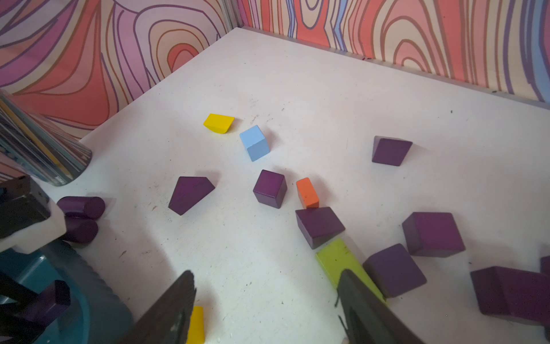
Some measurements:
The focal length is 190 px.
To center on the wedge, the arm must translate left.
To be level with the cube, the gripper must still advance 128 millimeters.
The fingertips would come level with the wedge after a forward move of 152 millimeters.
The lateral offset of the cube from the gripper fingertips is 4 millimeters right.
